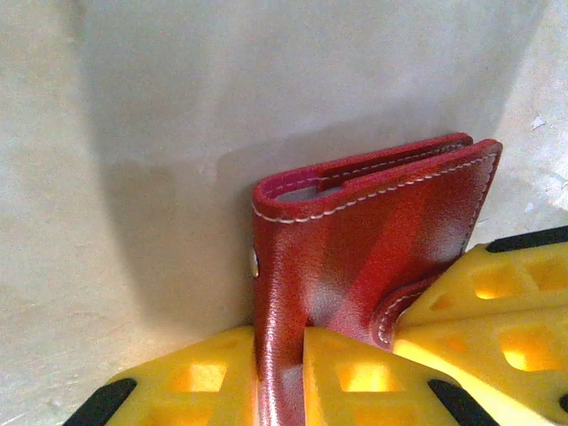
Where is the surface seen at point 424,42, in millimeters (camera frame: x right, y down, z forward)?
(34, -41, 81)

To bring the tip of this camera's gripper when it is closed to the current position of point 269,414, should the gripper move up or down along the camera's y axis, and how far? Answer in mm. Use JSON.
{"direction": "down", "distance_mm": 18}

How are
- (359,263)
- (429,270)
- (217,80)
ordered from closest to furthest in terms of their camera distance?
(217,80) → (359,263) → (429,270)

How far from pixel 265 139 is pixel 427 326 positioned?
62 millimetres

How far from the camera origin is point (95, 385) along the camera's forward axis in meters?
0.07

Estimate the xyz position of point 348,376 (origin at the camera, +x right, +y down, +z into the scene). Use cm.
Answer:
(1.4, 3.3, 7.1)

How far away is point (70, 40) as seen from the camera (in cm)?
4.5

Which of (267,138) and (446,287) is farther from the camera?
(446,287)

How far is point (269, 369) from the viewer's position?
0.08 m

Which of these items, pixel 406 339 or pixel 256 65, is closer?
pixel 256 65

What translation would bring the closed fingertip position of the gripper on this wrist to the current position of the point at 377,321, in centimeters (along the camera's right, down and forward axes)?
(2.8, -0.4, 0.7)

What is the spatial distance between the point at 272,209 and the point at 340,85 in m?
0.03

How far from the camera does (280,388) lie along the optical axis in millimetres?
87

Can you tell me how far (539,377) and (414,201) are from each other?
4.3 cm

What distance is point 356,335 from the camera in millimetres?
100

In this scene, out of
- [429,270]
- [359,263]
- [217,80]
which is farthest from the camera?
[429,270]

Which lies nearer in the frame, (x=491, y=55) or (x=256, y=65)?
(x=256, y=65)

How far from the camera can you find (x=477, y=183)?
98 mm

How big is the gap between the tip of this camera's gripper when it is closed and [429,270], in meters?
0.05

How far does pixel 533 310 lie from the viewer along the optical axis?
79 mm

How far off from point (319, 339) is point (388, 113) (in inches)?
2.22

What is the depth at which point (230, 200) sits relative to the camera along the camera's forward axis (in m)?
0.07

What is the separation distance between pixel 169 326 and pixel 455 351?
6.5 cm

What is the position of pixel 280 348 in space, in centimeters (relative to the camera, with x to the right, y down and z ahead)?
(0.0, 3.1, 8.0)

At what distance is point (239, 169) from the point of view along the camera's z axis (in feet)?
0.22

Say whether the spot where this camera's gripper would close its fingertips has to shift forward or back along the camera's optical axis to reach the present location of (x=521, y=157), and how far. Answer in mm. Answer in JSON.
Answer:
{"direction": "forward", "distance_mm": 48}
